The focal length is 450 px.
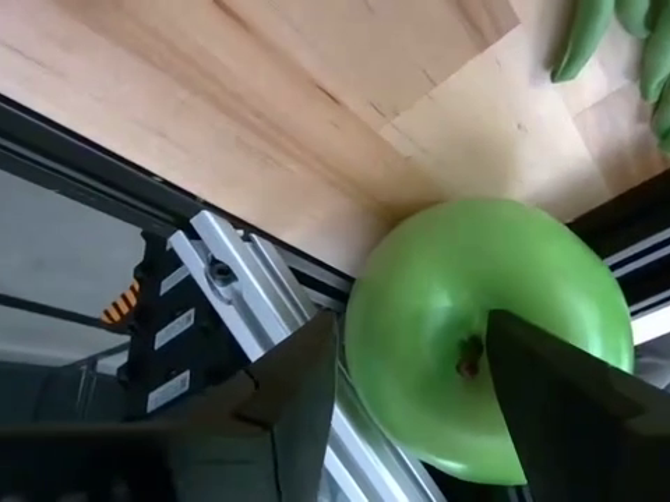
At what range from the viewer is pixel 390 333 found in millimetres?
115

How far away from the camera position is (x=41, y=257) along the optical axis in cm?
122.5

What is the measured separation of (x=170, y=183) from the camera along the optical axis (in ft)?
0.438

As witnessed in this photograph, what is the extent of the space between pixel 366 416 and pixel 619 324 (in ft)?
0.281

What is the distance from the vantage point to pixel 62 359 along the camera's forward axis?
1.664 meters

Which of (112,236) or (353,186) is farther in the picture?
(112,236)

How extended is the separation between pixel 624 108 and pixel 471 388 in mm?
94

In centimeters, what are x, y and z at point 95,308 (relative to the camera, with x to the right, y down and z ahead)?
(-72.4, 17.6, 144.8)

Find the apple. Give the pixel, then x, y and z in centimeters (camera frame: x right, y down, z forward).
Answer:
(413, 321), at (2.0, 1.8, 11.2)

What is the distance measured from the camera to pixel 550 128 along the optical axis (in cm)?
12.9

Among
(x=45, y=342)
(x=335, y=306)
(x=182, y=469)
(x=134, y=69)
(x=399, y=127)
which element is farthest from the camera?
(x=45, y=342)

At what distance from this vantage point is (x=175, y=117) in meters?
0.114

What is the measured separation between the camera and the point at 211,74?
106mm

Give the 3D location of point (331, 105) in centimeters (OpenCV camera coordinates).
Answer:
(-0.1, -3.7, 11.6)

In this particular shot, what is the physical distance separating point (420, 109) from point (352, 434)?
0.103m

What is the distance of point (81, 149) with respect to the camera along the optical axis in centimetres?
11.8

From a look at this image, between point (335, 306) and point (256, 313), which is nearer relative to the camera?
point (256, 313)

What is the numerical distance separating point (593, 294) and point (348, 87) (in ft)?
0.258
